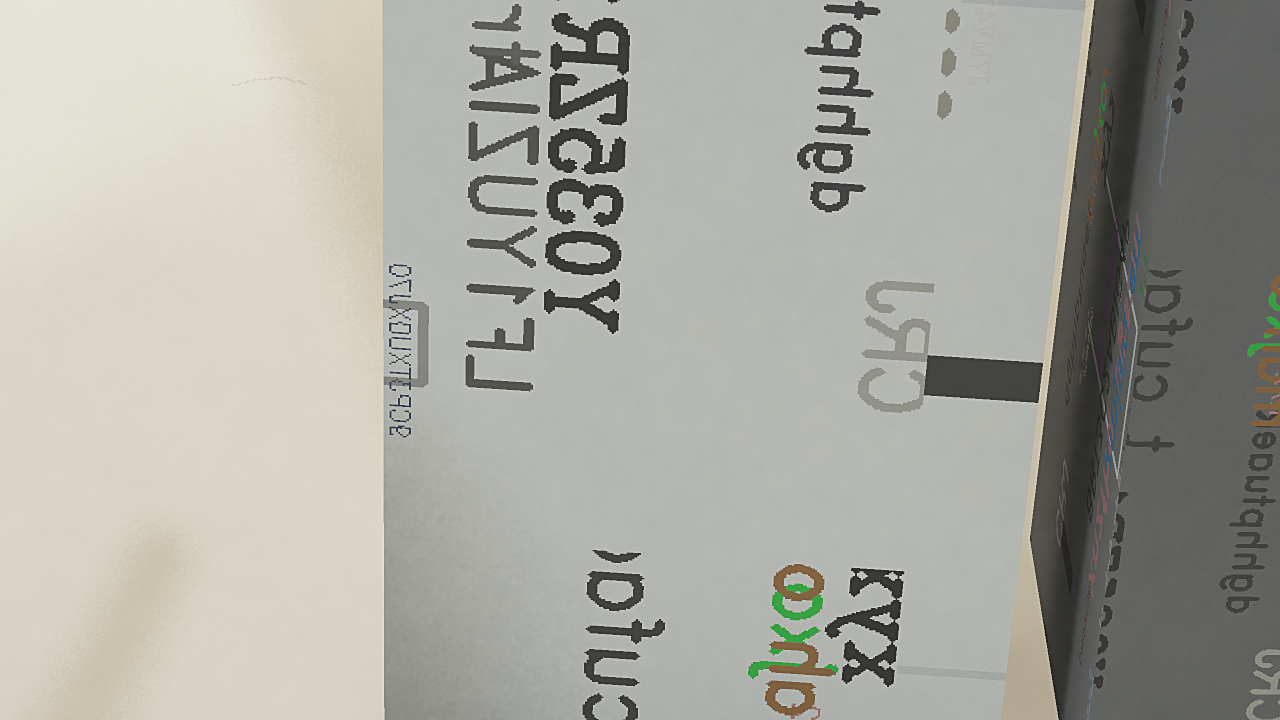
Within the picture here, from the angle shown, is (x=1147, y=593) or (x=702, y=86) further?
(x=1147, y=593)

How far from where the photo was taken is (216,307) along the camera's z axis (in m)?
0.742

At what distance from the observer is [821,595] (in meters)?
0.627

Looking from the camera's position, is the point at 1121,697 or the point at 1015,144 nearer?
the point at 1015,144

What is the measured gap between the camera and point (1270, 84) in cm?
56.2

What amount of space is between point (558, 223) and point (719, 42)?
0.126ft

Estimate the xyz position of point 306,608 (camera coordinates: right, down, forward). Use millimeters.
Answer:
(-54, 40, 679)

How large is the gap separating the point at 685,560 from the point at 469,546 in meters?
0.032

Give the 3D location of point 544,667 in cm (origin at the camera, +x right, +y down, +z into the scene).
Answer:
(-1.5, 4.7, 64.0)

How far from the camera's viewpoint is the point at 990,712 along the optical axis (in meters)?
0.639

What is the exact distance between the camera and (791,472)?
613mm

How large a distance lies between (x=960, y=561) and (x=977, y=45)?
0.300ft

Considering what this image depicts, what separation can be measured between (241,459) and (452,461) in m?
0.101

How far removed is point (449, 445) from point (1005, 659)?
91mm

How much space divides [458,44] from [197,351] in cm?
17.4

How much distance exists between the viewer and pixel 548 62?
1.878 ft

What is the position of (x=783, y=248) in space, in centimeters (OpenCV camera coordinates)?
(2.0, -1.6, 58.9)

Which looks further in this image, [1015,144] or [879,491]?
[879,491]

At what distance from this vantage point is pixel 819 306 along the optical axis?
1.951 ft

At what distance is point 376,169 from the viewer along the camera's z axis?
2.553 ft

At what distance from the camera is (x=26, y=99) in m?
0.792
